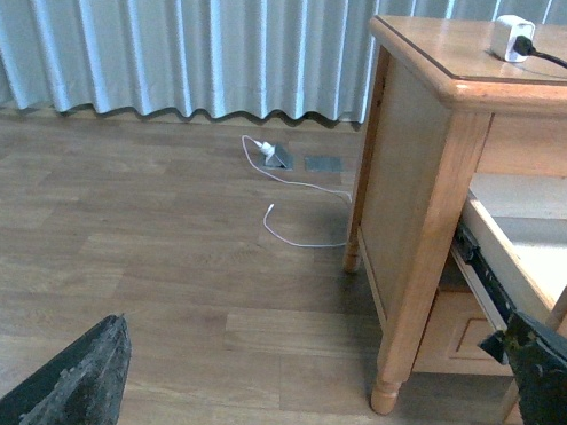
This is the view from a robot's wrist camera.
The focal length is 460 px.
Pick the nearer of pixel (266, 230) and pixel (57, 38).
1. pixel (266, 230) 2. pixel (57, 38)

1

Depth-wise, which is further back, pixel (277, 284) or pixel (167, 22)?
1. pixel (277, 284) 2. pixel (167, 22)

2

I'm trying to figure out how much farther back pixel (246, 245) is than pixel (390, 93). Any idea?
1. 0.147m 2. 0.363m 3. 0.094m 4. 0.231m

2

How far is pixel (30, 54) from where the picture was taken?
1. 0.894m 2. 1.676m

2

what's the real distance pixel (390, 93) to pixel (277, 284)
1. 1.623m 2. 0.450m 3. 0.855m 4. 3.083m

2

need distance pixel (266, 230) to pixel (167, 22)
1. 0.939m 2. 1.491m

1

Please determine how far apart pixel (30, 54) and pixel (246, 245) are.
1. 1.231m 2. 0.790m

1

